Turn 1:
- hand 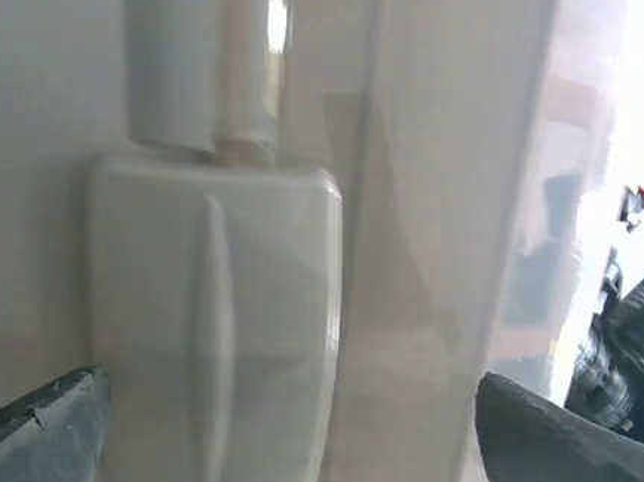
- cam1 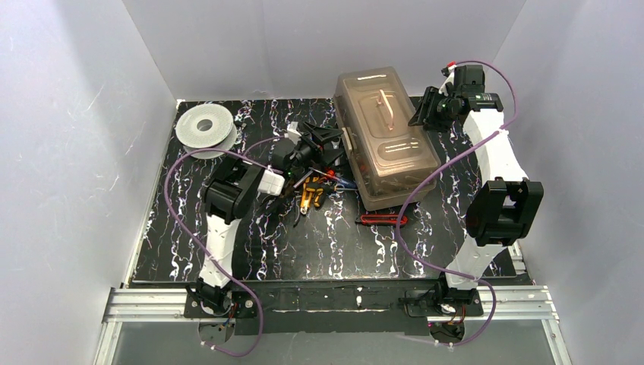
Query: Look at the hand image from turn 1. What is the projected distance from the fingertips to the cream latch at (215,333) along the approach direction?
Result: 0.5 in.
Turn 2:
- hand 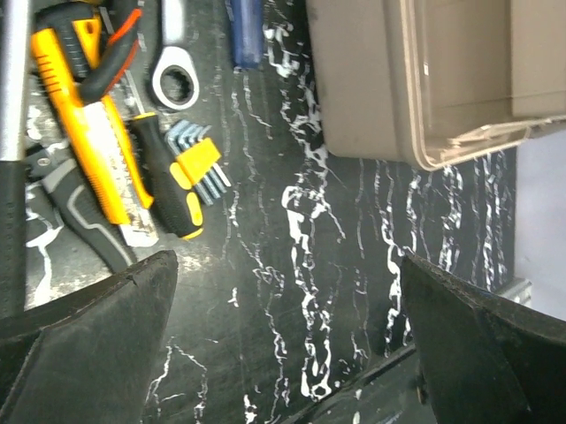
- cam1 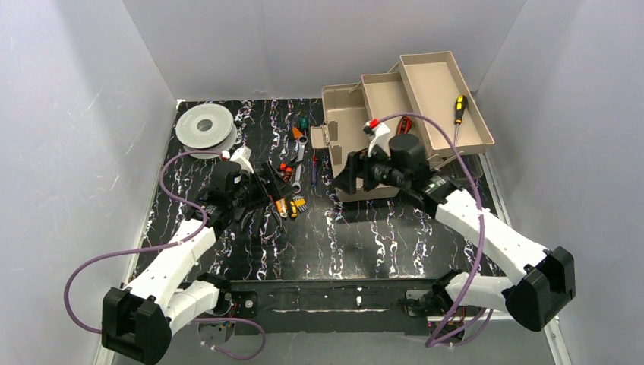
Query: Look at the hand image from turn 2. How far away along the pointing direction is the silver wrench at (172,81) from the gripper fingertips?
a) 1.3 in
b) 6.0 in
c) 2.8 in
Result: b
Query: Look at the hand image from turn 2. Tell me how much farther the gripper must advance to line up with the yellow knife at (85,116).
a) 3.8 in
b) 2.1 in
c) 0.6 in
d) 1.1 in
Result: a
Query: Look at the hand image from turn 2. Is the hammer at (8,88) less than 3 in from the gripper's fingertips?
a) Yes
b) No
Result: b
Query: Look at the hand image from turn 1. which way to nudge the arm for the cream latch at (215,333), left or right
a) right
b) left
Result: b
